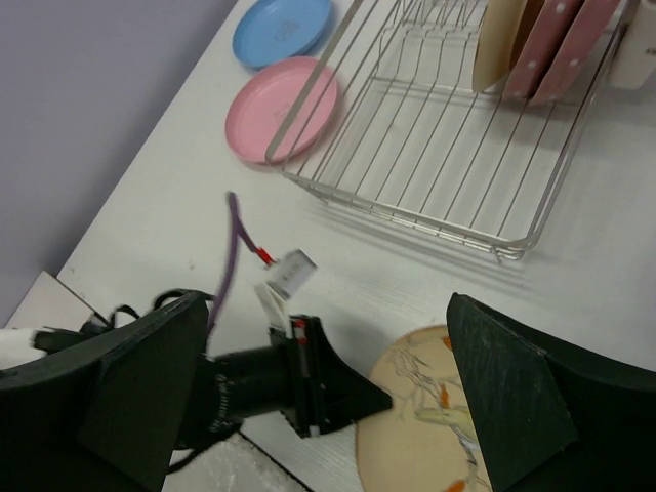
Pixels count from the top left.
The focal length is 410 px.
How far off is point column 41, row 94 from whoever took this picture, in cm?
about 65.1 cm
